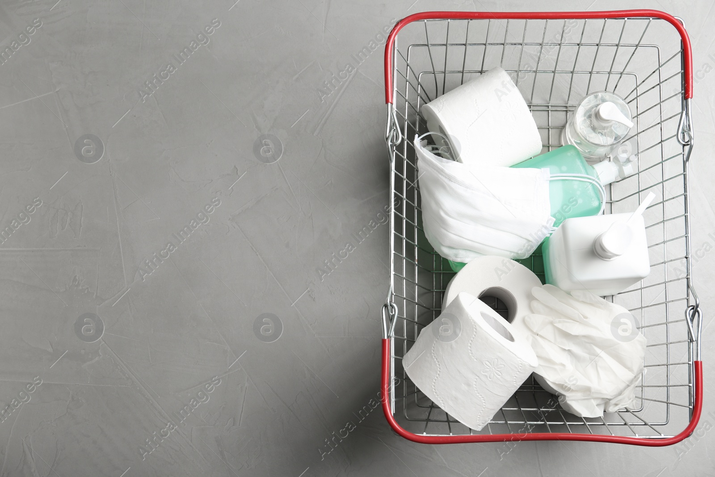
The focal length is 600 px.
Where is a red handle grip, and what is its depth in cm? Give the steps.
Location: (540, 436)
Endpoints: (386, 416), (695, 425)
Size in the image = sqrt((695 - 386)^2 + (425 - 416)^2) = 309 px
True size: about 29.1 cm
Depth = focal length * true size / size in the image = 600 * 29.1 / 309 = 56.5 cm
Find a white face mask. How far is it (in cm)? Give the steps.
Location: (482, 207)
Endpoints: (420, 190), (551, 225)
Size in the image = sqrt((551 - 420)^2 + (225 - 190)^2) = 136 px
True size: about 13.9 cm
Depth = focal length * true size / size in the image = 600 * 13.9 / 136 = 61.3 cm
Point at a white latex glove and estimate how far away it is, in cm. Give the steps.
Location: (584, 350)
Endpoints: (543, 286), (621, 407)
Size in the image = sqrt((621 - 543)^2 + (407 - 286)^2) = 144 px
True size: about 14.9 cm
Depth = focal length * true size / size in the image = 600 * 14.9 / 144 = 62.1 cm
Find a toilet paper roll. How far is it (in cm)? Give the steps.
Location: (470, 362)
Endpoints: (439, 314), (498, 409)
Size in the image = sqrt((498 - 439)^2 + (409 - 314)^2) = 112 px
True size: about 10.2 cm
Depth = focal length * true size / size in the image = 600 * 10.2 / 112 = 54.6 cm
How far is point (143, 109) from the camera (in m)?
0.825
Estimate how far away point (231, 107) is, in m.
0.810
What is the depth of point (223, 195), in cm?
79.8
